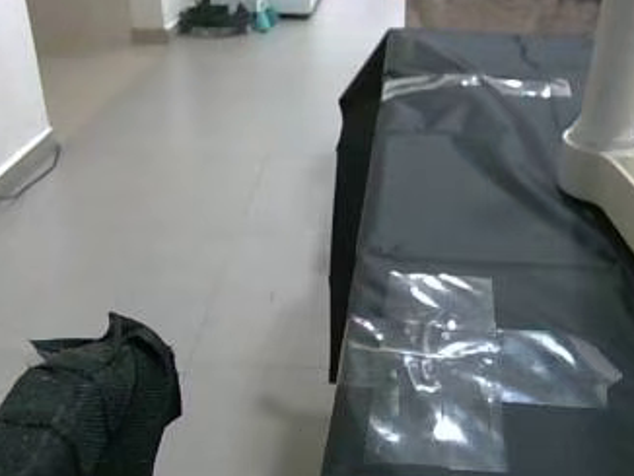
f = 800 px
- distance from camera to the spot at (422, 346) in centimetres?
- About 38.0 cm
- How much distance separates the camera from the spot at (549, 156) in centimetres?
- About 59.9 cm
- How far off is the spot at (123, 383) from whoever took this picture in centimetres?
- About 8.6 cm
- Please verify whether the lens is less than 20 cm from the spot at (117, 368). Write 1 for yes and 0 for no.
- 1
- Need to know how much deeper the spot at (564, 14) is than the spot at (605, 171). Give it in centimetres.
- About 76.3 cm
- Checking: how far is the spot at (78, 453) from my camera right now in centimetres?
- About 7.4 cm
